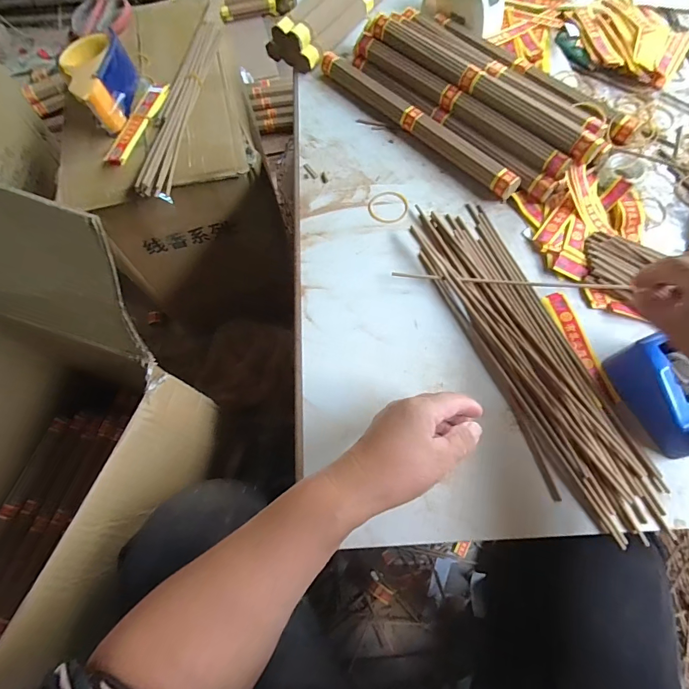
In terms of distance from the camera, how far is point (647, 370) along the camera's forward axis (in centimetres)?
33.9

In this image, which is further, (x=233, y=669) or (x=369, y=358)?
(x=369, y=358)

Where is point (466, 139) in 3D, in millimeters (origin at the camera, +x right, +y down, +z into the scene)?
(145, -244, 480)

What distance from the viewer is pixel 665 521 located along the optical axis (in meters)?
0.326

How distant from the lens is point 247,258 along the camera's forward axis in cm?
69.1

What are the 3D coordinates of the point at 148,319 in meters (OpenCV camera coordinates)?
(-0.421, -0.054, 0.864)

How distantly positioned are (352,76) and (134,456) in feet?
1.757

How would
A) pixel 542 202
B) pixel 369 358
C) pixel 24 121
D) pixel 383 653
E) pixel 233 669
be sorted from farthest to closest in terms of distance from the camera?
pixel 24 121
pixel 383 653
pixel 542 202
pixel 369 358
pixel 233 669

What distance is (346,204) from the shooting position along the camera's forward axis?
0.470 metres

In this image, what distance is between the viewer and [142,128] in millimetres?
552

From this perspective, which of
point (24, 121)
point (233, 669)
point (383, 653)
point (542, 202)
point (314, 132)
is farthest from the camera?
point (24, 121)

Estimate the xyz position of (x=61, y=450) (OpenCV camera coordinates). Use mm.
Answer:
(-479, 180, 681)

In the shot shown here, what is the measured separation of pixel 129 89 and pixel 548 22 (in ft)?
1.968

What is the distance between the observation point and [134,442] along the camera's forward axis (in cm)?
39.3

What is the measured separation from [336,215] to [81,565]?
0.429m

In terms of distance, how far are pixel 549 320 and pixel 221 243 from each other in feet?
1.640

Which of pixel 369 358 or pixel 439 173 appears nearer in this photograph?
pixel 369 358

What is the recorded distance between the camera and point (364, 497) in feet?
0.853

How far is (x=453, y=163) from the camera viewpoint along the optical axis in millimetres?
487

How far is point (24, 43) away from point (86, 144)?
1.118m

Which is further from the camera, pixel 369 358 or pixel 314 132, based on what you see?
pixel 314 132

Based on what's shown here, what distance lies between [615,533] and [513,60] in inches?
22.14

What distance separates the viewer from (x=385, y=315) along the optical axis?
0.411 meters
